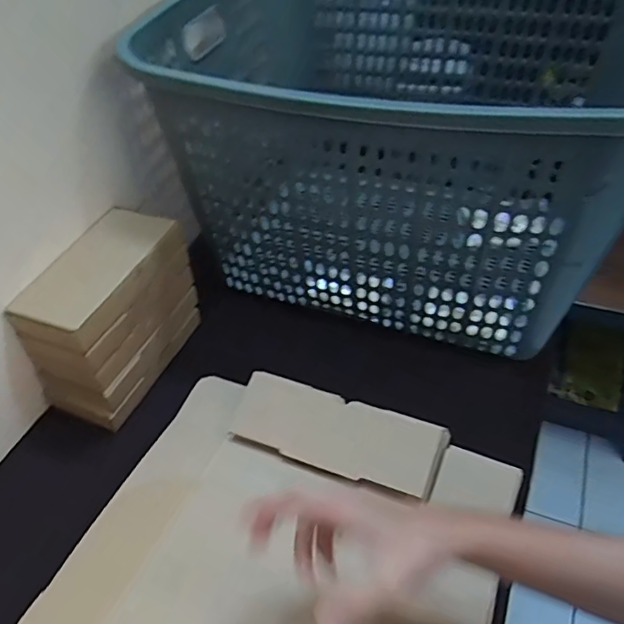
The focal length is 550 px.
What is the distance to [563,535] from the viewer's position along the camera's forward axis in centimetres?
36.7

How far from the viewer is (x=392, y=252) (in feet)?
1.994

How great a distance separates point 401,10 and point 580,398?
3.404ft

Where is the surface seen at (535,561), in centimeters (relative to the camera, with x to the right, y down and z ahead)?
(14.3, 16.2, 36.0)

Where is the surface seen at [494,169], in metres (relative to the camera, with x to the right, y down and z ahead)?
(0.158, -0.124, 0.512)

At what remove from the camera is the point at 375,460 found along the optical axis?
0.531 m

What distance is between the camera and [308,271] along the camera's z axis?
2.224 ft

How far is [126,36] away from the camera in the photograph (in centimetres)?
56.4

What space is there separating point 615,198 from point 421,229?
16.4 cm

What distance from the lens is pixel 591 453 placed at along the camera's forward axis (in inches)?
57.19

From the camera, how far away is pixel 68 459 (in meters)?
0.682

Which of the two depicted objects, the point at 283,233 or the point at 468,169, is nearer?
the point at 468,169

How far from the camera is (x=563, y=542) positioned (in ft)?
1.191

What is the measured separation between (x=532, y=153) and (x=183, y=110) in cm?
34.0

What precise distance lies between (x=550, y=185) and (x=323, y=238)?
9.03 inches

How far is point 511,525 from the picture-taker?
1.202 ft

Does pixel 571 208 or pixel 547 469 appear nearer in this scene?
pixel 571 208

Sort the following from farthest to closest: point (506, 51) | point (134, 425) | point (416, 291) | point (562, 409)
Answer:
1. point (562, 409)
2. point (506, 51)
3. point (134, 425)
4. point (416, 291)

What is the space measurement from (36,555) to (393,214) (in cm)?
57.4

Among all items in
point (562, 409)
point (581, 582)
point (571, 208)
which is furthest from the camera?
point (562, 409)

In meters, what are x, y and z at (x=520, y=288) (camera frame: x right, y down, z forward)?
(0.213, -0.023, 0.596)

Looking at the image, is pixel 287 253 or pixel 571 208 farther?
pixel 287 253

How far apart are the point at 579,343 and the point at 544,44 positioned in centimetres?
96.1
